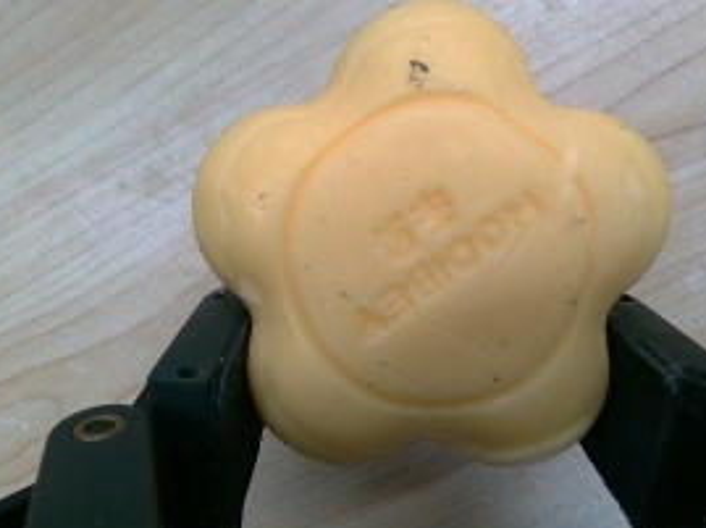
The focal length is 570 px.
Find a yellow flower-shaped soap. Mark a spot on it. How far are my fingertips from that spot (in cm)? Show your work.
Where the fingertips would meet: pixel (408, 325), depth ≈ 11.2 cm
Yellow flower-shaped soap: pixel (431, 214), depth ≈ 6.4 cm
Ahead = object depth - fingertip depth = 6.4 - 11.2 = -4.8 cm
Right of the fingertips ≈ -0.2 cm
Down from the fingertips ≈ -1.3 cm
Total distance = √(ahead² + right² + down²) = √((-4.8)² + (-0.2)² + (-1.3)²) = 5.0 cm
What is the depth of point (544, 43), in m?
0.118
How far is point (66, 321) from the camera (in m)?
0.129
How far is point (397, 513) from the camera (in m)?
0.128
